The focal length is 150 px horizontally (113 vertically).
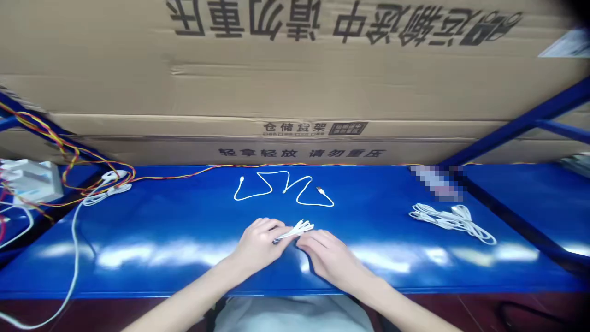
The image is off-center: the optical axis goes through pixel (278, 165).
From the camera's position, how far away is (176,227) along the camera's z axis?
13.65 inches

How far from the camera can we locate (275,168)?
0.489m

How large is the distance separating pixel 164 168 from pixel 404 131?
72.3 cm

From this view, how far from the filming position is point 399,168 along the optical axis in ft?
1.653

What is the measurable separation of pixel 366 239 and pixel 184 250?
1.315 ft

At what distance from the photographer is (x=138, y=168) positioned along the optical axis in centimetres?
49.0

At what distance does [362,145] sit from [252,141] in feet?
1.032

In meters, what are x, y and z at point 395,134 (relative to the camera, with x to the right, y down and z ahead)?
(0.301, -0.106, 0.376)

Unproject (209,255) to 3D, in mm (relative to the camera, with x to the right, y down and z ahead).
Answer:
(-141, 245, 299)

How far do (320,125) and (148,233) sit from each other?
1.703 feet

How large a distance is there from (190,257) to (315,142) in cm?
44.0

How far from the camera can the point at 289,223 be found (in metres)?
0.347

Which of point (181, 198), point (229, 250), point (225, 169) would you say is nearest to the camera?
point (229, 250)

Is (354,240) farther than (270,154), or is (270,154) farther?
(270,154)

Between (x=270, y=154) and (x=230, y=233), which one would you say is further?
(x=270, y=154)

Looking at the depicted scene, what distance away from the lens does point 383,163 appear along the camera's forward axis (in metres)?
0.501

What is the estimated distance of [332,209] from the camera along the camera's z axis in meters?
0.377

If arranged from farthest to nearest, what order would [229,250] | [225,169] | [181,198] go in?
1. [225,169]
2. [181,198]
3. [229,250]

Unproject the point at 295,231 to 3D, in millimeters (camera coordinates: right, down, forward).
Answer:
(38, 193, 321)

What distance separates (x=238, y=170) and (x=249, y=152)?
0.093m

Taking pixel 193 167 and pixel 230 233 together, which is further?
pixel 193 167

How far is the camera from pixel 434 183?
0.451 m

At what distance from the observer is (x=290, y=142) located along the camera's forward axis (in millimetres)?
391
